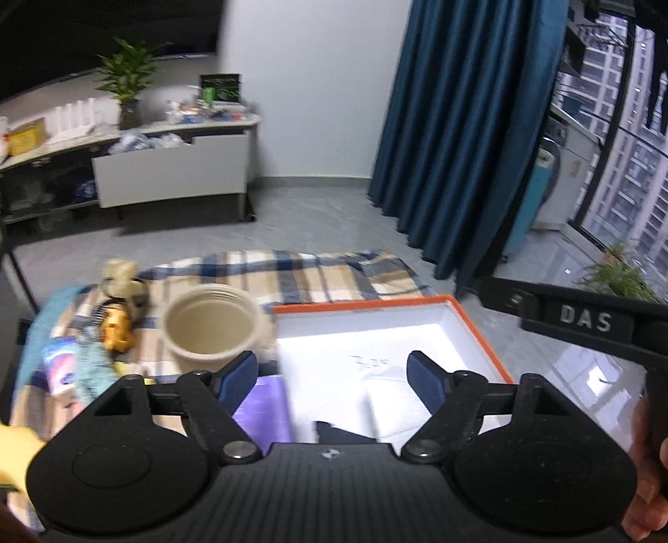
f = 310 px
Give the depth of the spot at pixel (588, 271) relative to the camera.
Its depth is about 161.7cm.

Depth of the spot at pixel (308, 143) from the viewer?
155.2cm or so.

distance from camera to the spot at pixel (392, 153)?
145.6cm, roughly.

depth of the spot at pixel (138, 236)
The spot at pixel (138, 236) sits about 113.0cm away.

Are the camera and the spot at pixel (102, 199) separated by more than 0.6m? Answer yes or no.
Yes.

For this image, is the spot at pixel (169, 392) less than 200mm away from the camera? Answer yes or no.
Yes.

